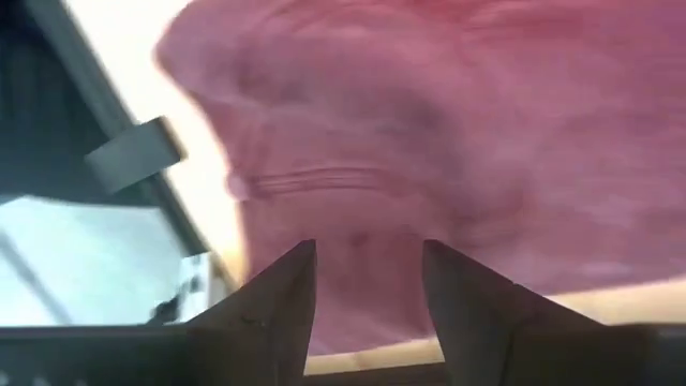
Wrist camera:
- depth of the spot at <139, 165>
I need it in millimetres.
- 184 mm
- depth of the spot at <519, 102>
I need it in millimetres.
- 125 mm
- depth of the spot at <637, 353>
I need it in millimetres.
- 39 mm
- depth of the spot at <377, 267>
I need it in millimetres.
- 175 mm
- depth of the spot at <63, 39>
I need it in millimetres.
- 166 mm
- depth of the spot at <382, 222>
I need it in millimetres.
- 162 mm
